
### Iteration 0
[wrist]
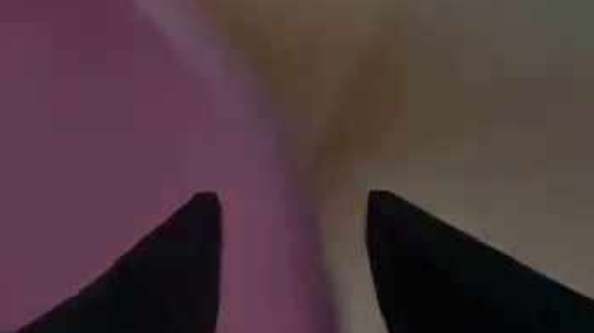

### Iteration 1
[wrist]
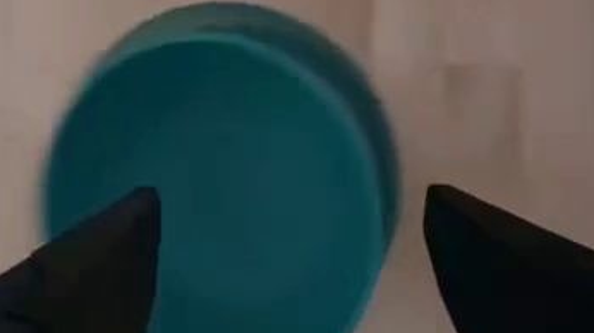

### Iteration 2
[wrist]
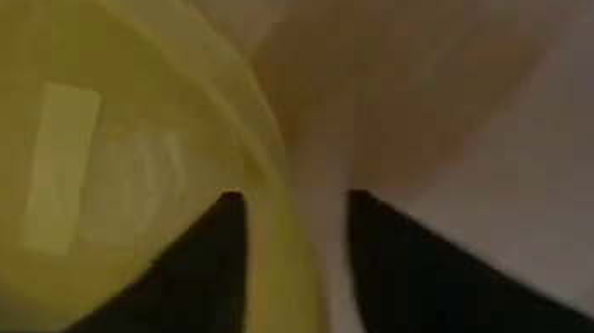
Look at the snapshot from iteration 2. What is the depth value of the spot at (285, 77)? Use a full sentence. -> The spot at (285, 77) appears at a camera distance of 4.2 inches.
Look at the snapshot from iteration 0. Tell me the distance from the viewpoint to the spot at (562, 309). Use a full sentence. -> In camera coordinates, the spot at (562, 309) has a depth of 2.6 inches.
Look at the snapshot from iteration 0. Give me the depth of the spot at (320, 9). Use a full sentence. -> The camera sees the spot at (320, 9) at a depth of 5.0 inches.
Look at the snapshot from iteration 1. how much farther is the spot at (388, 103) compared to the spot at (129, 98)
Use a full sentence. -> Seen from the camera, the spot at (388, 103) lies further off than the spot at (129, 98) by about 3.9 inches.
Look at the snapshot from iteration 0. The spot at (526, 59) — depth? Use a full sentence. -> Seen from the camera, the spot at (526, 59) lies at a depth of 5.0 inches.
